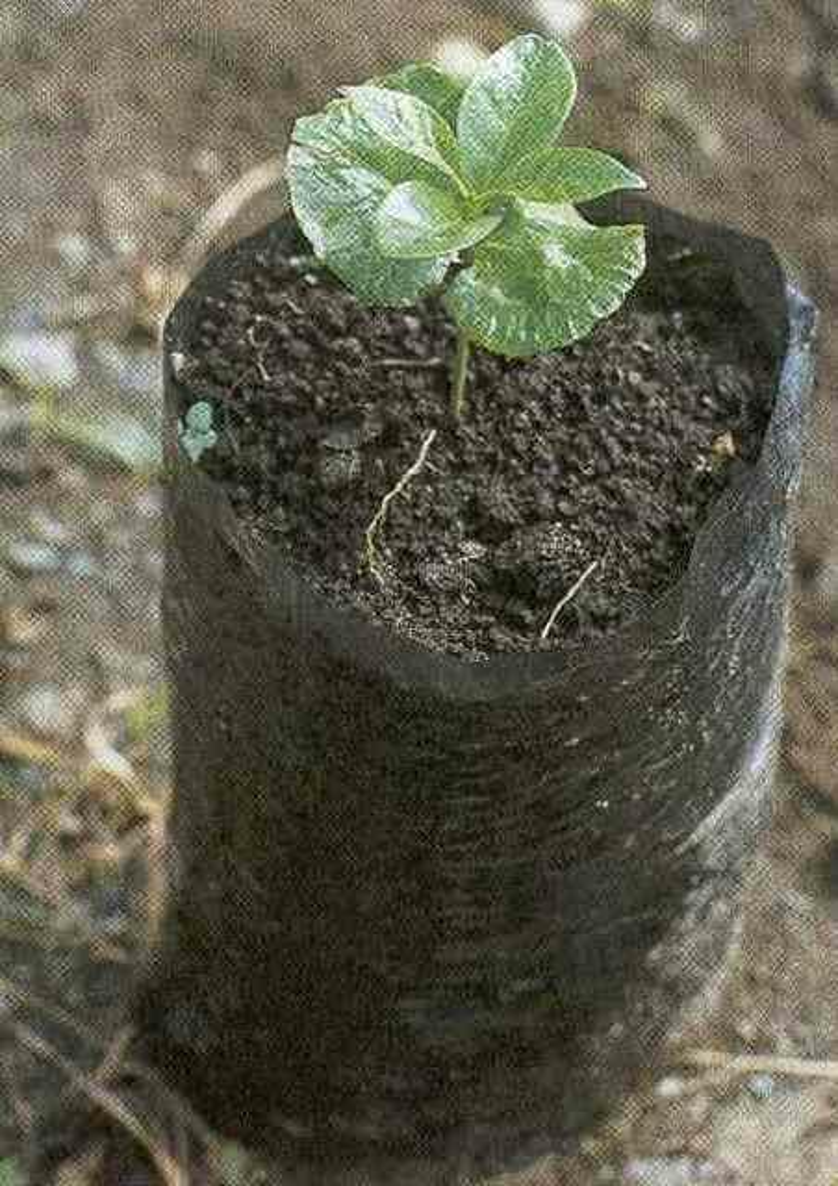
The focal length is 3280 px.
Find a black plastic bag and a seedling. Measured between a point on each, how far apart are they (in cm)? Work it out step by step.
Black plastic bag: at (455, 818), depth ≈ 67.6 cm
Seedling: at (466, 201), depth ≈ 63.7 cm
Difference across the image ≈ 12.3 cm
Depth difference = 67.6 − 63.7 = 3.9 cm
Distance = √(difference across the image² + depth difference²) = √(12.3² + 3.9²) = 12.9 cm
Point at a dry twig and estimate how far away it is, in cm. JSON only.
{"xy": [388, 501], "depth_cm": 67.1}
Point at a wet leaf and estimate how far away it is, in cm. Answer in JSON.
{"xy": [355, 202], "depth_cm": 62.9}
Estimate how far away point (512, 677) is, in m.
0.639
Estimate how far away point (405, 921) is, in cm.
71.2
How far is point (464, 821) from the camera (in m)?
0.677
